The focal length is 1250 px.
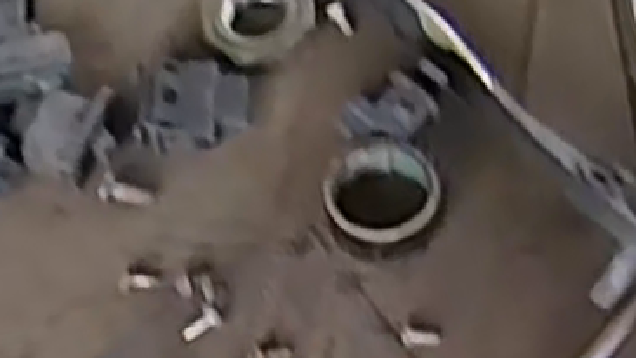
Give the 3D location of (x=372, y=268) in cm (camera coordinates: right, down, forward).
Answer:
(1.8, 3.1, 43.6)

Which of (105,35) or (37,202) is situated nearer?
(37,202)

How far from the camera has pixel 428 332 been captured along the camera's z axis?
1.387 feet

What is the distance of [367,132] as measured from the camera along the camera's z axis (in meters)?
0.447

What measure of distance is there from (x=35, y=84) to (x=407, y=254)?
0.518 feet

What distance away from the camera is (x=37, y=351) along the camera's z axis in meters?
0.434

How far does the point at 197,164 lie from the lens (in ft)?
1.529

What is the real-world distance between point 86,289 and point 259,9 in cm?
13.3

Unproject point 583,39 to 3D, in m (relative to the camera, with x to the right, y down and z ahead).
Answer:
(0.101, -0.054, 0.487)

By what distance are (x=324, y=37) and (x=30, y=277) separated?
14.6 centimetres

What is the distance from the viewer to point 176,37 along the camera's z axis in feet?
1.622

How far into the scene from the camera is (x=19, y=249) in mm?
452

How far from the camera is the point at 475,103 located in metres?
0.449

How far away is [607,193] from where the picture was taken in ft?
1.373

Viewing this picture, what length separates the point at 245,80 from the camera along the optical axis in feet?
1.553

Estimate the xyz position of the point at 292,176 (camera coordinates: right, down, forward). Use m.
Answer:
(-0.009, -0.001, 0.459)

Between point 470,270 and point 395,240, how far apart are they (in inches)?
1.16

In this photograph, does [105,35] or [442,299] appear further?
[105,35]

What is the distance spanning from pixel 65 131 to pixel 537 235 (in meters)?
0.172

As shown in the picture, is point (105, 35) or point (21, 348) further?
point (105, 35)
